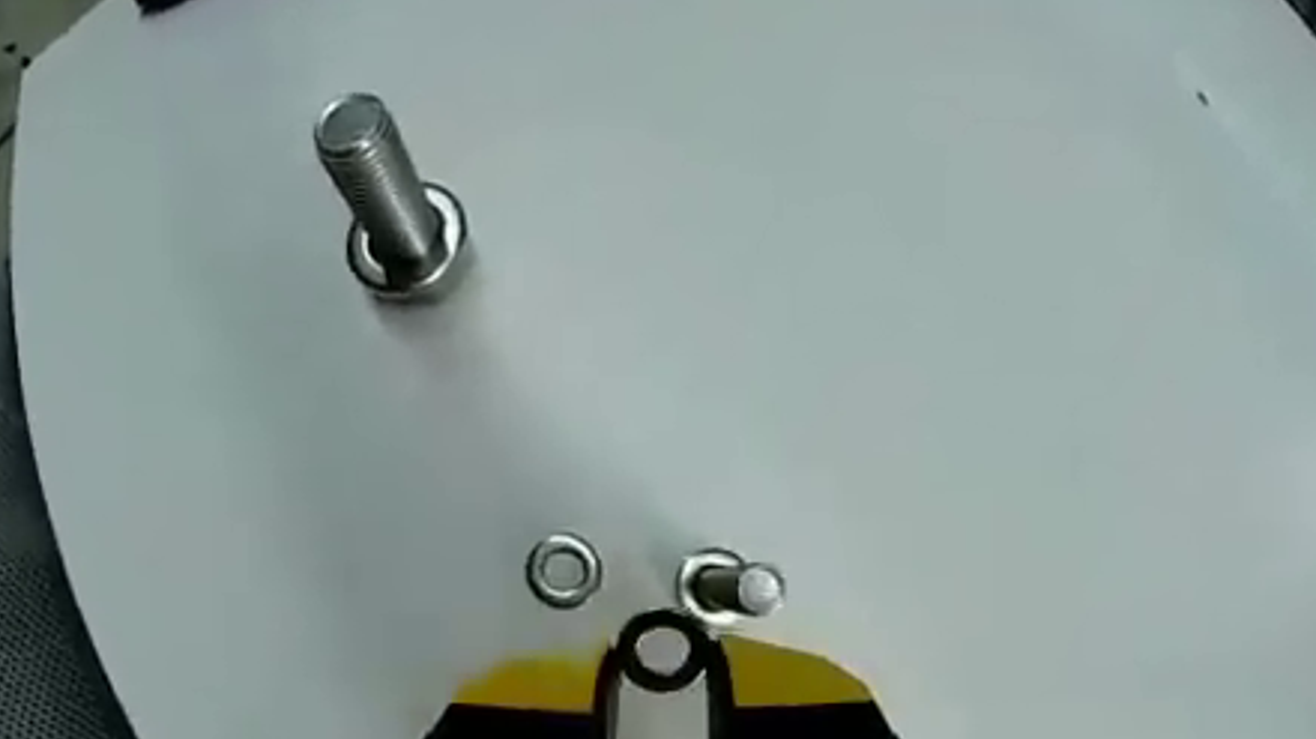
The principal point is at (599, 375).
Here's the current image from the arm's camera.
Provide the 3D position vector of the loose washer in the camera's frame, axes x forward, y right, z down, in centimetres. 15.7, -1.8, 5.2
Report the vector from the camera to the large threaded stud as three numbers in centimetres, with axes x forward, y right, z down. 13.6, -6.0, -4.3
